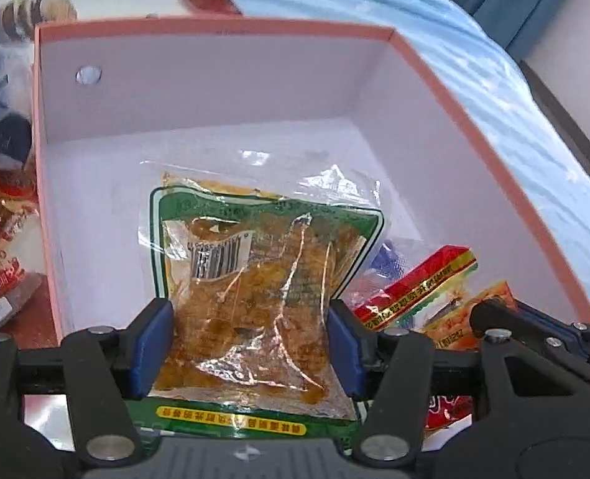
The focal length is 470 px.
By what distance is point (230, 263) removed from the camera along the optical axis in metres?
0.149

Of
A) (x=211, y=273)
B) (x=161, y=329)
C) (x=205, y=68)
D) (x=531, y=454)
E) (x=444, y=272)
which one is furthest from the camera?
(x=205, y=68)

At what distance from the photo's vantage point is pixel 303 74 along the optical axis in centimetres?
38.2

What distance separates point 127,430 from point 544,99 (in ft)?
7.706

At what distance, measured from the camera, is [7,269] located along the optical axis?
25.2 centimetres

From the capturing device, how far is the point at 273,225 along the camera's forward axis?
0.155m

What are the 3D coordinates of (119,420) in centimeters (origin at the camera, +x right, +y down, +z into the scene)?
(-2.7, 3.0, 6.7)

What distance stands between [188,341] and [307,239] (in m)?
0.051

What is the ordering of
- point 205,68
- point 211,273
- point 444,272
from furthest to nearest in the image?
point 205,68
point 444,272
point 211,273

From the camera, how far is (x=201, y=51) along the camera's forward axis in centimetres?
32.0

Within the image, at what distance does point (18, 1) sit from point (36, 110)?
0.322 m

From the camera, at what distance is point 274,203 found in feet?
0.520

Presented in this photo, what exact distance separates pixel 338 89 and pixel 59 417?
35.4cm

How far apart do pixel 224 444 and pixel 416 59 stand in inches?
14.51

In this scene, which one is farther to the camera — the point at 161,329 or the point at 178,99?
the point at 178,99

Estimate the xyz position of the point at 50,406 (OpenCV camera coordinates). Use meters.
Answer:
(-0.142, 0.103, 0.236)

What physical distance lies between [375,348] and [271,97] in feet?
1.048

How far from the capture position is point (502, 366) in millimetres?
88

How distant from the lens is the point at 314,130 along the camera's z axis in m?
0.434

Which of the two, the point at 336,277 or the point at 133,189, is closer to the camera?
the point at 336,277

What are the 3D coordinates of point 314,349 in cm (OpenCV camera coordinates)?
(0.6, 3.5, 14.4)

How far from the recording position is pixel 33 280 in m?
0.273

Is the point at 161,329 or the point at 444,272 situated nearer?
the point at 161,329
